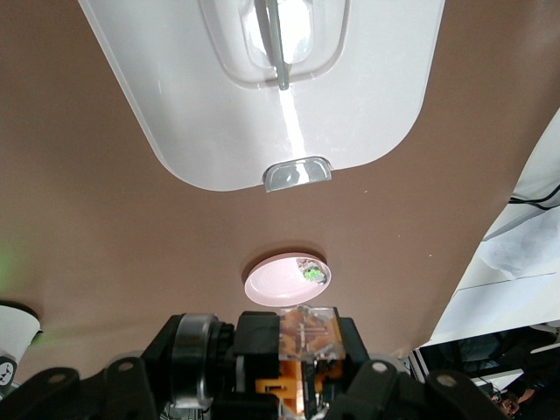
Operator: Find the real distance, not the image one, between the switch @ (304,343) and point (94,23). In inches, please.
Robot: 8.9 in
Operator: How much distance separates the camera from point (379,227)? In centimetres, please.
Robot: 65.7 cm
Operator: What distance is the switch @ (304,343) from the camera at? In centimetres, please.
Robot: 11.7 cm
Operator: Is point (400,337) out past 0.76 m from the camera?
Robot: yes
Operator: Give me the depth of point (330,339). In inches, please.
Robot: 4.7 in
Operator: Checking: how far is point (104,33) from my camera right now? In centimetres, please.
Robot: 21.3 cm
